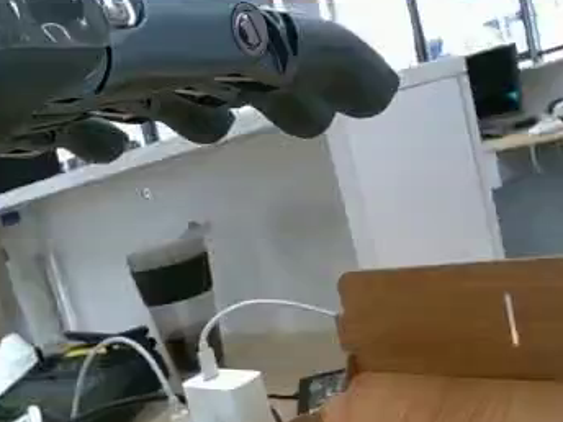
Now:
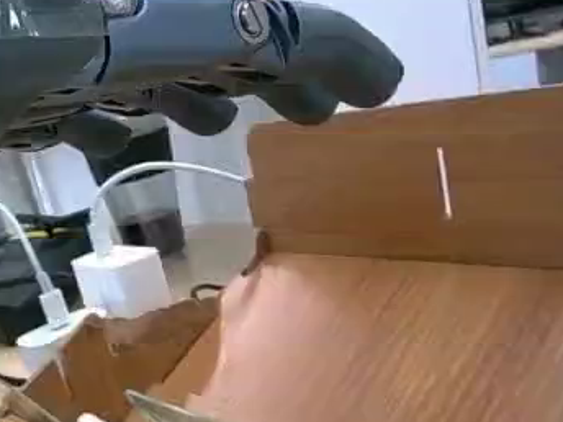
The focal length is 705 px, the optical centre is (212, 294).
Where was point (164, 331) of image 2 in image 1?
out of view
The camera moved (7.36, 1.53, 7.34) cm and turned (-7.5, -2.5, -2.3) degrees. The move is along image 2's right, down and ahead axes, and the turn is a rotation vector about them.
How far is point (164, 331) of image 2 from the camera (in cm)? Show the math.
Same point in image 1: out of view, so can't triangulate
Estimated depth ≈ 30.4 cm
